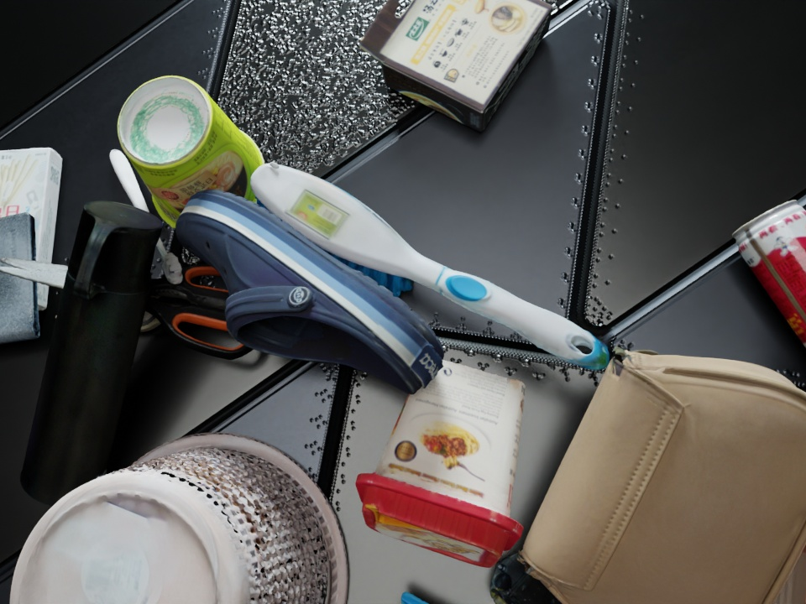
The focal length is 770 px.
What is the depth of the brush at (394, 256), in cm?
60.7
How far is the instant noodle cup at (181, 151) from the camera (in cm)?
66.2
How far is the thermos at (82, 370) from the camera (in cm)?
59.9
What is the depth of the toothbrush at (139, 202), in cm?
69.4
